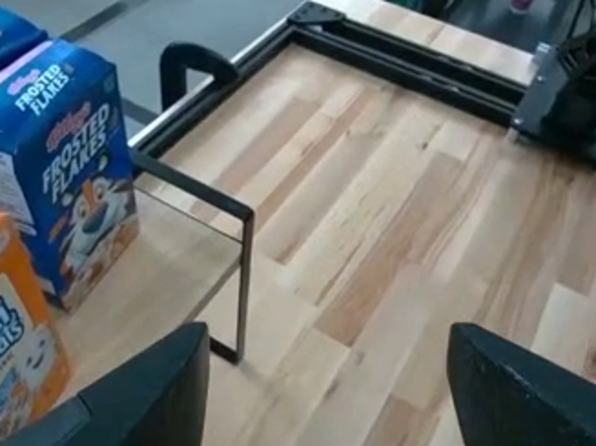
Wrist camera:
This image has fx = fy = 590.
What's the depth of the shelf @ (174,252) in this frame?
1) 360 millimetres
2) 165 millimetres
1
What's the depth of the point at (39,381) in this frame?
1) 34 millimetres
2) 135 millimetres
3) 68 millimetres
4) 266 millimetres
4
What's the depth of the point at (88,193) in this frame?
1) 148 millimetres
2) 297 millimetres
2
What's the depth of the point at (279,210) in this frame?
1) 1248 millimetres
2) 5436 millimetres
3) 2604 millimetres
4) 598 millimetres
4
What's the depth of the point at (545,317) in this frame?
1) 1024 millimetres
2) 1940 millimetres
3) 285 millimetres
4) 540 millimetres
4
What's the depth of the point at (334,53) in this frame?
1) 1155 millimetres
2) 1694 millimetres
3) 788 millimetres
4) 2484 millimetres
3
